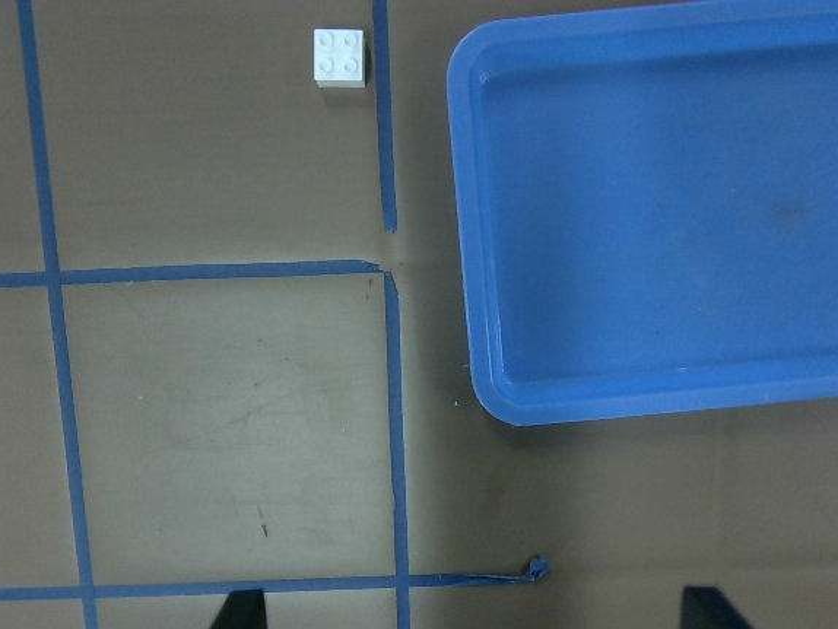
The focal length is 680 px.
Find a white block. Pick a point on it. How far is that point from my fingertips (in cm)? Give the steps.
Where the fingertips would meet: at (476, 595), depth: about 16.0 cm
White block: at (337, 47), depth: about 44.4 cm
Forward = object depth - fingertip depth = 44.4 - 16.0 = 28.4 cm
Right of the fingertips: about -6.9 cm
Down from the fingertips: about -25.8 cm
Total distance = sqrt(forward^2 + right^2 + down^2) = sqrt(28.4^2 + (-6.9)^2 + (-25.8)^2) = 39.0 cm
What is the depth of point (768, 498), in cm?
50.8
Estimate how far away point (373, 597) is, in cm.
51.8
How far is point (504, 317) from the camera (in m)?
0.487
